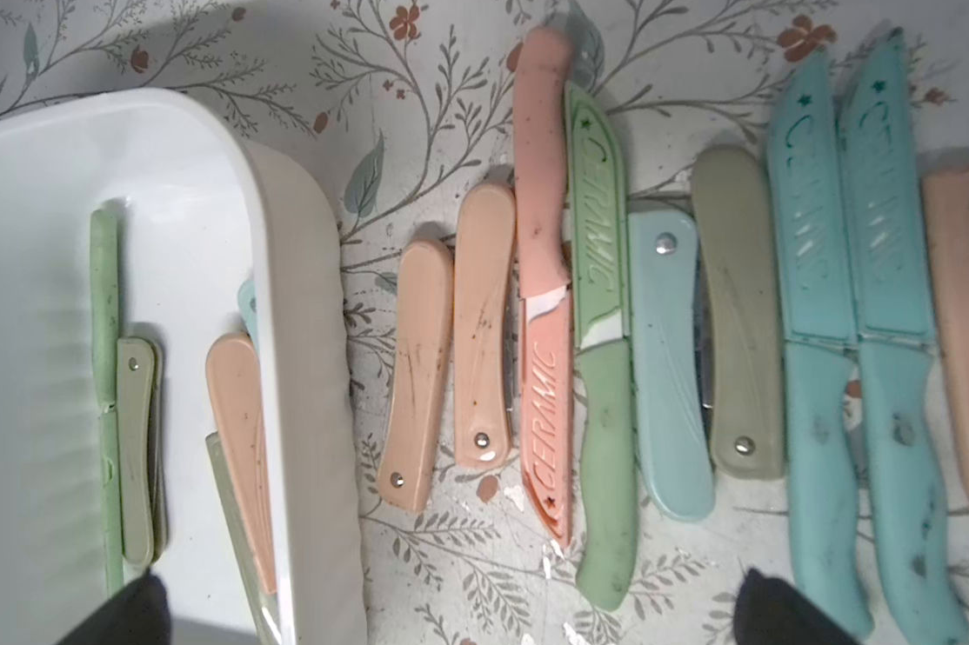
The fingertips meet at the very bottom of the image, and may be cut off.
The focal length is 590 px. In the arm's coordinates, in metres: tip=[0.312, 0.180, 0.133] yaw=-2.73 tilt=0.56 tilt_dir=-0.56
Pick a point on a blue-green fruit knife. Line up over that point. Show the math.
Blue-green fruit knife: pixel (875, 123)
Going straight down, the gripper lands at: (580, 430)
Gap right in the picture ≈ 0.086 m
Gap up in the picture ≈ 0.094 m
Picture right, in the arm's axes = (cos(yaw), sin(yaw)) = (cos(-2.73), sin(-2.73)) = (-0.916, -0.400)
Picture up, in the arm's axes = (-sin(yaw), cos(yaw)) = (0.400, -0.916)
Move = gap right × picture right + gap up × picture up = 0.086 × (-0.916, -0.400) + 0.094 × (0.400, -0.916) = (-0.041, -0.121) m
Goal = tip + move = (0.312, 0.180) + (-0.041, -0.121) = (0.271, 0.059) m
Distance to move = √((-0.041)² + (-0.121)²) = 0.128 m
Lined up to begin with (within 0.02 m)? 0.128 ≥ 0.02, so no
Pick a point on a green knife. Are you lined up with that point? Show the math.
Green knife: pixel (597, 162)
Going straight down, the gripper lands at: (580, 430)
Gap right in the picture ≈ 0.004 m
Gap up in the picture ≈ 0.088 m
Picture right, in the arm's axes = (cos(yaw), sin(yaw)) = (cos(-2.73), sin(-2.73)) = (-0.916, -0.400)
Picture up, in the arm's axes = (-sin(yaw), cos(yaw)) = (0.400, -0.916)
Move = gap right × picture right + gap up × picture up = 0.004 × (-0.916, -0.400) + 0.088 × (0.400, -0.916) = (0.032, -0.082) m
Goal = tip + move = (0.312, 0.180) + (0.032, -0.082) = (0.344, 0.098) m
Distance to move = √(0.032² + (-0.082)²) = 0.088 m
Lined up (within 0.02 m)? 0.088 ≥ 0.02, so no
